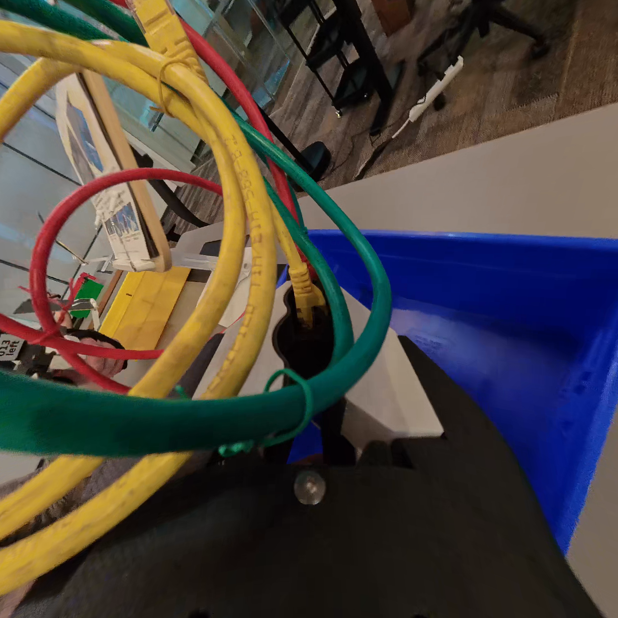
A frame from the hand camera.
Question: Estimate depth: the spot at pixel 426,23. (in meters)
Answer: 1.699 meters

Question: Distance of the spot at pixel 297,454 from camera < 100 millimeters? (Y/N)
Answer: N

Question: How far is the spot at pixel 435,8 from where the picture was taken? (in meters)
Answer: 1.685 meters

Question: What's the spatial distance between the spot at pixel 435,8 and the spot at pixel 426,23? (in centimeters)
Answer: 10.1 centimeters

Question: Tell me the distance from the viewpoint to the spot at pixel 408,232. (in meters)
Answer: 0.167 meters

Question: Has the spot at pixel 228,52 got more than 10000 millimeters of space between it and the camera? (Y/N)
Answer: N

